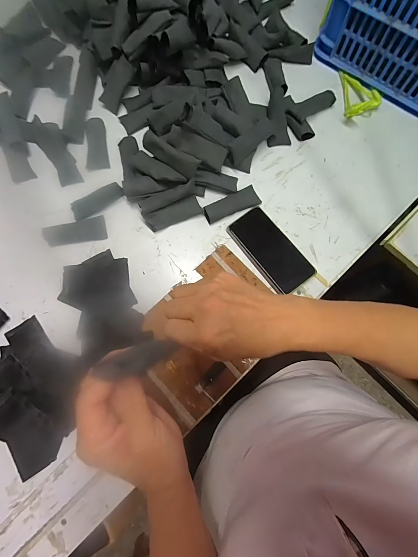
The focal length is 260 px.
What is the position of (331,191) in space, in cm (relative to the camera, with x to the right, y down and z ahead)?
(23.0, -16.4, 48.8)

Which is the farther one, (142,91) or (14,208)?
(142,91)

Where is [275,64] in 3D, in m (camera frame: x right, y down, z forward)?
(0.143, -0.459, 0.557)

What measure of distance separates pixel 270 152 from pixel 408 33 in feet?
0.94

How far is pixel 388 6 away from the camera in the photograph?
437 millimetres

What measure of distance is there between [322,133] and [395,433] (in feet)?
1.70

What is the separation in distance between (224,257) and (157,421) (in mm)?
297

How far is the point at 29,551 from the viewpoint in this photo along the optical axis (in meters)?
0.37

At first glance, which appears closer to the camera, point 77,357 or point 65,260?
point 77,357

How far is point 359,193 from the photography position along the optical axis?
19.60 inches

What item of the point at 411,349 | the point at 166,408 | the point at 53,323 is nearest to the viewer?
the point at 411,349

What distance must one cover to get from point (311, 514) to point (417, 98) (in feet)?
2.27

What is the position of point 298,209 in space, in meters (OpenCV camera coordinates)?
(0.167, -0.128, 0.484)

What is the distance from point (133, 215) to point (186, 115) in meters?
0.19

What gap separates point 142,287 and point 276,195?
0.987ft

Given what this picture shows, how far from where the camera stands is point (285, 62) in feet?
1.91

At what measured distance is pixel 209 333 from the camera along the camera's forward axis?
19.5 cm

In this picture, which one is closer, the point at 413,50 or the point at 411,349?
the point at 411,349

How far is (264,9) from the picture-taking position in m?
0.58

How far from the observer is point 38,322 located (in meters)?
0.44

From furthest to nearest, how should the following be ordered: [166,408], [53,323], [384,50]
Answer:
1. [384,50]
2. [53,323]
3. [166,408]

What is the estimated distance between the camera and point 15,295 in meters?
0.46

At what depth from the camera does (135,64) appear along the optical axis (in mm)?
502
